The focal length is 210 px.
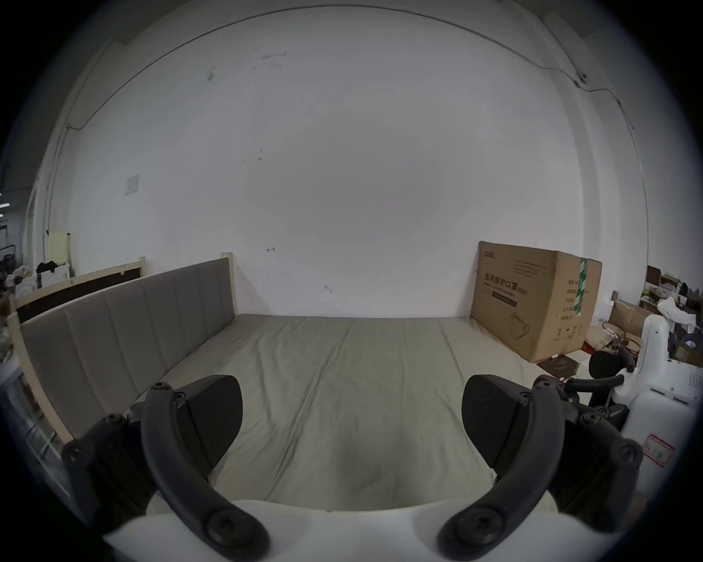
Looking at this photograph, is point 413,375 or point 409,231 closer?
point 413,375

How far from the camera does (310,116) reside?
94.2 cm

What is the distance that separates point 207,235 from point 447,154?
5.066 feet

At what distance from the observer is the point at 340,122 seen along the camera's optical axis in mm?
958

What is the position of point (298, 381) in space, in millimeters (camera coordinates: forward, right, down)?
(617, -172, 324)

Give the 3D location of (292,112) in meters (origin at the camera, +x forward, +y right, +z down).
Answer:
(0.930, -0.351, -1.005)

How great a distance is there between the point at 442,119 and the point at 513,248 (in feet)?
2.898

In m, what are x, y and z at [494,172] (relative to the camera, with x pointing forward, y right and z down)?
(1.023, 0.930, -0.716)

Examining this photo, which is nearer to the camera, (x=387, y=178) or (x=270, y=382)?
(x=270, y=382)

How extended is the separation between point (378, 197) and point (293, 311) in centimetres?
81.0

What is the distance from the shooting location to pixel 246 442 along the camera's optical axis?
1.157 feet

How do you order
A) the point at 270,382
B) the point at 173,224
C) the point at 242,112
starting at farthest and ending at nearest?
the point at 173,224
the point at 242,112
the point at 270,382

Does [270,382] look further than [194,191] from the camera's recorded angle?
No

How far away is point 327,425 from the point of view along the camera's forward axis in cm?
44.6

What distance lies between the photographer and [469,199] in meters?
1.068

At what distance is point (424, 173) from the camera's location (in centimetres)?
103.6

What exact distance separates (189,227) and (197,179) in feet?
1.041

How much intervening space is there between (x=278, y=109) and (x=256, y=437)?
5.029 ft

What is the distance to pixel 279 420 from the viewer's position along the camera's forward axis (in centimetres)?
44.4

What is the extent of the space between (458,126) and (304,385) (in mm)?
1586

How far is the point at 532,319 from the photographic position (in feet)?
2.232

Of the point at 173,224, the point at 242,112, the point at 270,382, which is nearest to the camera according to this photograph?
the point at 270,382

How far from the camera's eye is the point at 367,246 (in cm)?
112.1
